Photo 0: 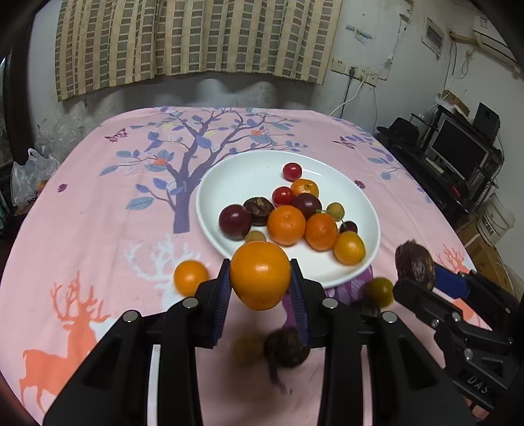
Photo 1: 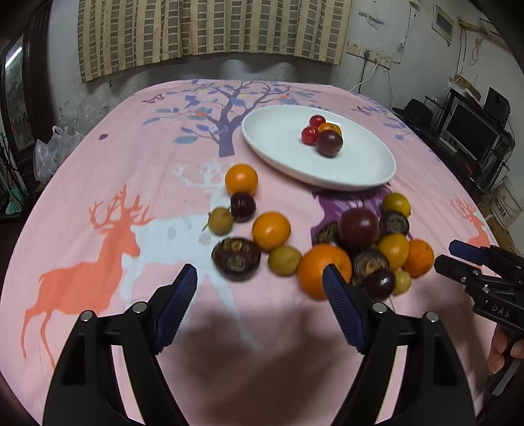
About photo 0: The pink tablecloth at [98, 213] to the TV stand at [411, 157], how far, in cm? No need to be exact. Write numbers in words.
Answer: one hundred thirty-three centimetres
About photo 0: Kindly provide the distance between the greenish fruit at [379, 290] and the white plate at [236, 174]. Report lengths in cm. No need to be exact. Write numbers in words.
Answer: twenty-six centimetres
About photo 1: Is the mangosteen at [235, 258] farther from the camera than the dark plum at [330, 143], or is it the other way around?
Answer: the dark plum
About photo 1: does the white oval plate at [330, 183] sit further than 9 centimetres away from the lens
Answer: yes
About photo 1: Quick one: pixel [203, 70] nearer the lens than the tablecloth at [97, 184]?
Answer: no
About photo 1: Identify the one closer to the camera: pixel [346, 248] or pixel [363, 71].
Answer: pixel [346, 248]
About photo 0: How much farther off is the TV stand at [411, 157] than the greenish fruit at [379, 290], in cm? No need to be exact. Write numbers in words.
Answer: seventy centimetres
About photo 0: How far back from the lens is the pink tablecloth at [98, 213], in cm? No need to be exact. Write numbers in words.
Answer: twenty-three centimetres
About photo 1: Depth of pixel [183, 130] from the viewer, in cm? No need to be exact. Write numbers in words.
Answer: thirty-three centimetres
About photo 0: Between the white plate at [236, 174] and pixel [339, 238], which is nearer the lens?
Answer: pixel [339, 238]
